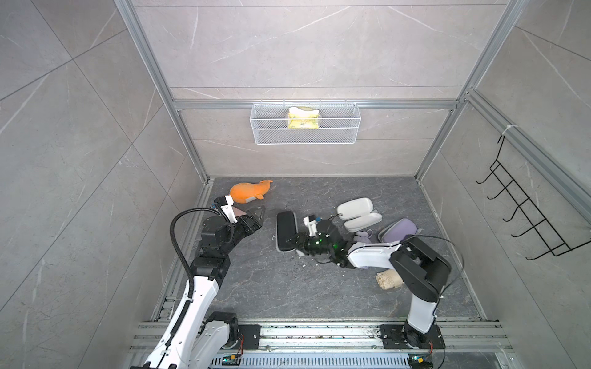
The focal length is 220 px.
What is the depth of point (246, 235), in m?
0.689
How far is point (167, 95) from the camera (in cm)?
89.1
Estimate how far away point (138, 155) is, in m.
0.770
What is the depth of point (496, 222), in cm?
80.0
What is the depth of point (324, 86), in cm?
88.8
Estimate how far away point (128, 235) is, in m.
0.733
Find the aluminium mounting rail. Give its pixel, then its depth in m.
(457, 337), 0.767 m
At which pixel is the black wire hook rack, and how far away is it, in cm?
(522, 204), 68.9 cm
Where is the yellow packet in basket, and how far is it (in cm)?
(299, 117), 88.8 cm
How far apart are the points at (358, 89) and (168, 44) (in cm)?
71.0
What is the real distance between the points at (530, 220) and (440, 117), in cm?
54.0
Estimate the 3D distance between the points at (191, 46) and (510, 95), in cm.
108.7
